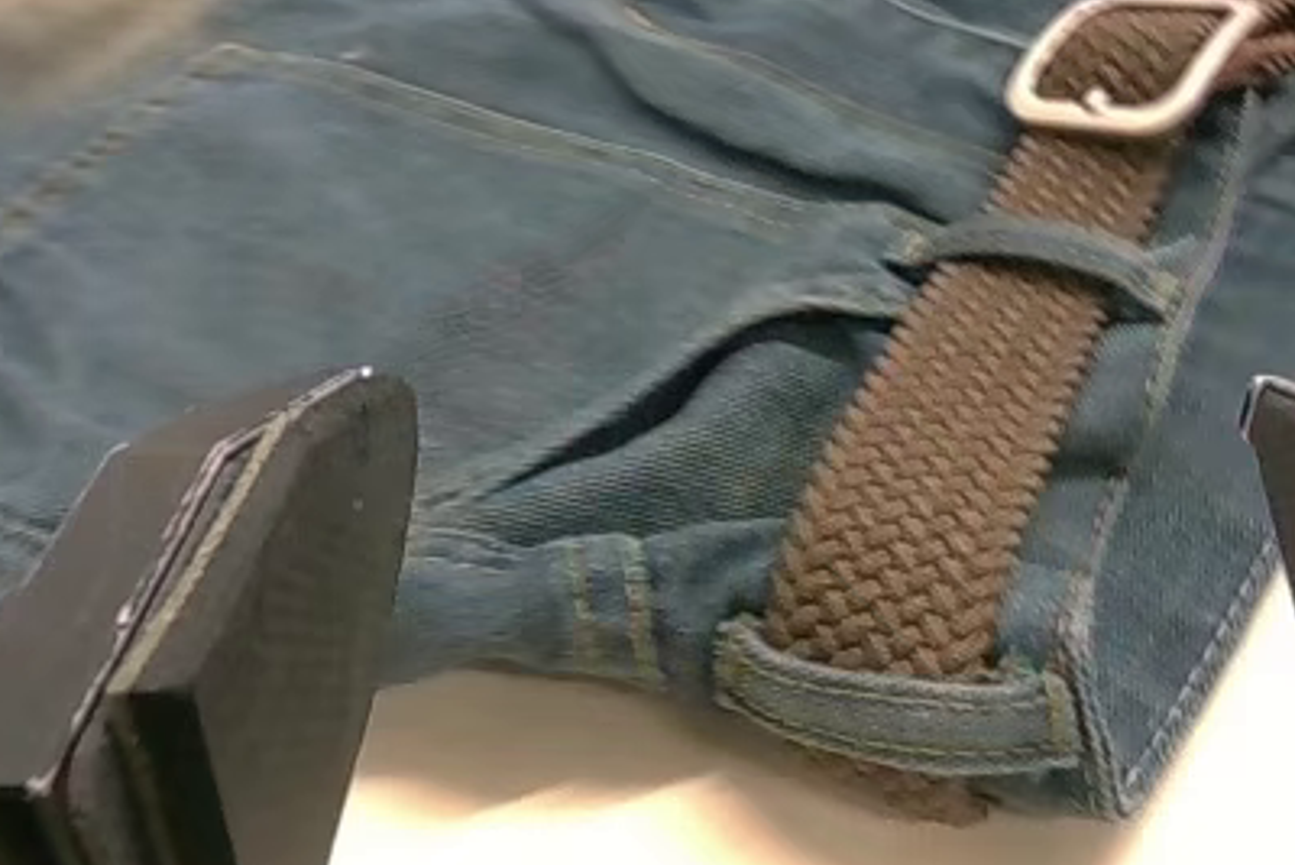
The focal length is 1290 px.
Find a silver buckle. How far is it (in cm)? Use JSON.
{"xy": [1092, 115], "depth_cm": 26.6}
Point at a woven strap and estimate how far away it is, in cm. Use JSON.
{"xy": [898, 558], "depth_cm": 18.8}
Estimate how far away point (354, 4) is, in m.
0.341
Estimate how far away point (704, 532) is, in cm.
20.6
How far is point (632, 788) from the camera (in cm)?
19.0
